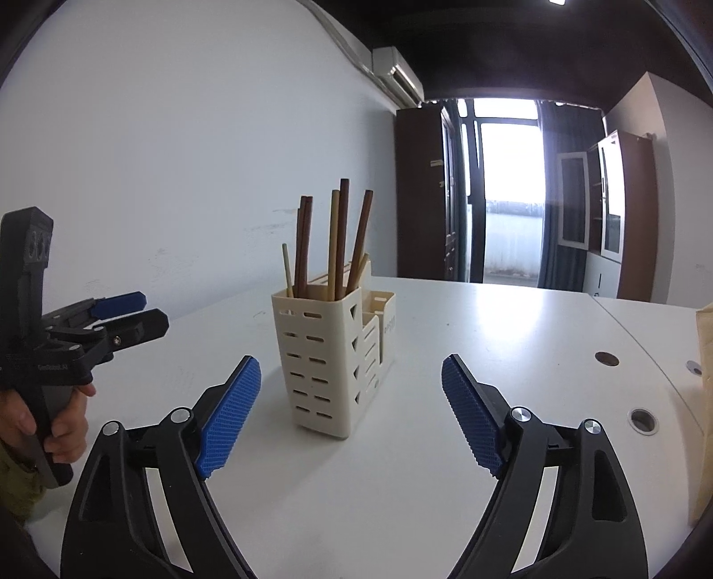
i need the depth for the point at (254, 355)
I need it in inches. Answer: 18.2 in
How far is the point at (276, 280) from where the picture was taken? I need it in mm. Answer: 1080 mm
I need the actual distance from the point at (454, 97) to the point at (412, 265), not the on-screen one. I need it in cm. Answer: 200.1 cm
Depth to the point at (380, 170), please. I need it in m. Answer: 1.878 m
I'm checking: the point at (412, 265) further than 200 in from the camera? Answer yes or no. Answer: no
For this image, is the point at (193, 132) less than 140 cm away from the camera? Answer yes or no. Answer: yes
